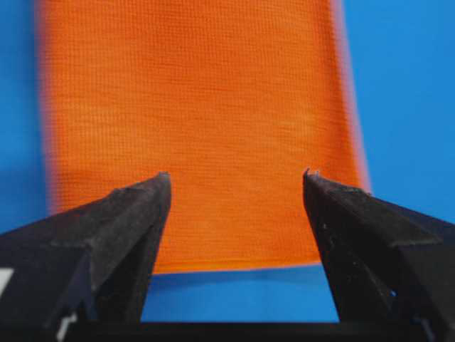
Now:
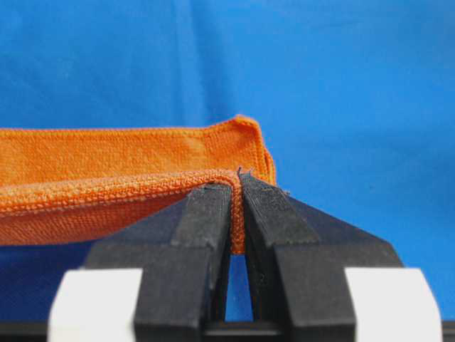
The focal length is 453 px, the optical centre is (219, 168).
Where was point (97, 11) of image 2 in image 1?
out of view
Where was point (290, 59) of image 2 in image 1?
out of view
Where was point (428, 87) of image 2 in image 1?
out of view
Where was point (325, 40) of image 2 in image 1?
out of view
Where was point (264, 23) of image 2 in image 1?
out of view
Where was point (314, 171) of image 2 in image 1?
out of view
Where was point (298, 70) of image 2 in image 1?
out of view
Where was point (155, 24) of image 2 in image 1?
out of view
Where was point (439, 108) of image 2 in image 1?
out of view
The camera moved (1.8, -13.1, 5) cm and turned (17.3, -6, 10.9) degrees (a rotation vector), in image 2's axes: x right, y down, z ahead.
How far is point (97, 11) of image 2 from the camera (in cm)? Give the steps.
In image 1: out of view, so can't triangulate
Depth by eye ≈ 30.1 cm
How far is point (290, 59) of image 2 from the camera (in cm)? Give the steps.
In image 1: out of view, so can't triangulate
Depth by eye ≈ 29.3 cm
